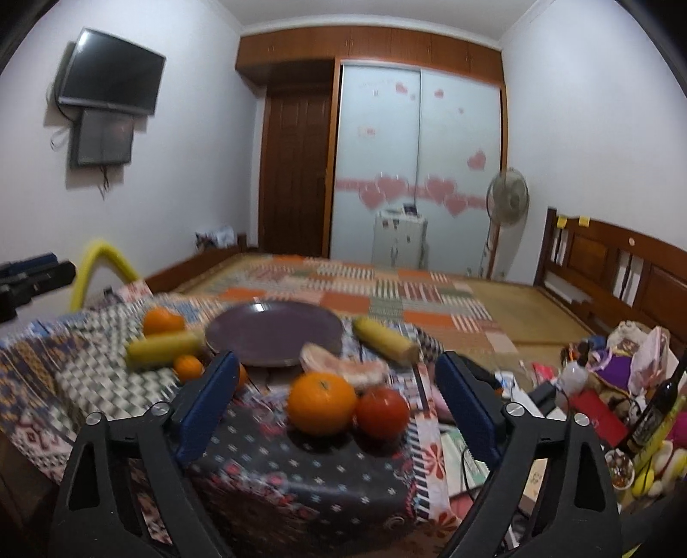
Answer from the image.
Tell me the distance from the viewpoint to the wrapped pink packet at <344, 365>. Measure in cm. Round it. 28 centimetres.
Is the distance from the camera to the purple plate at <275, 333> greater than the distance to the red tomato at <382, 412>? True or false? True.
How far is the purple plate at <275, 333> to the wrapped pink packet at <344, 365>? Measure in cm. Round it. 13 centimetres.
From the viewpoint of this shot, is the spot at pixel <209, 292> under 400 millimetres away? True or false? False.
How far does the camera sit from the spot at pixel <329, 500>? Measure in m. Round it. 0.15 metres.
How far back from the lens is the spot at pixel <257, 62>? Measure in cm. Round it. 179 centimetres.
